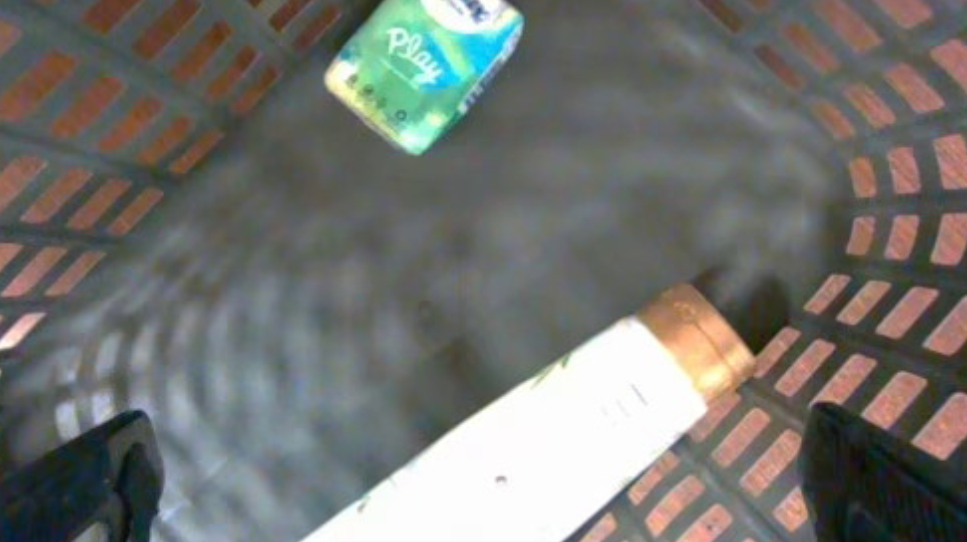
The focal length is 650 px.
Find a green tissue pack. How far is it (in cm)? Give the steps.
Location: (425, 48)
Opposite edges: (374, 10), (478, 97)
Apparent size = √((478 - 374)² + (97 - 10)²) = 136 px
Real size ≈ 5.6 cm
Depth = focal length · real size / apparent size = 650 · 5.6 / 136 = 26.8 cm
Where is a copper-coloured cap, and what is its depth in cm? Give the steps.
Location: (698, 343)
Opposite edges: (663, 293), (736, 388)
Apparent size = √((736 - 663)² + (388 - 293)²) = 120 px
Real size ≈ 4.5 cm
Depth = focal length · real size / apparent size = 650 · 4.5 / 120 = 24.4 cm
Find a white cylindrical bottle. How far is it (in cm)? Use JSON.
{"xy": [523, 451], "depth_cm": 25.4}
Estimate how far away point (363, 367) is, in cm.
28.9
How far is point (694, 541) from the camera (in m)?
0.22
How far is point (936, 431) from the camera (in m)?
0.18
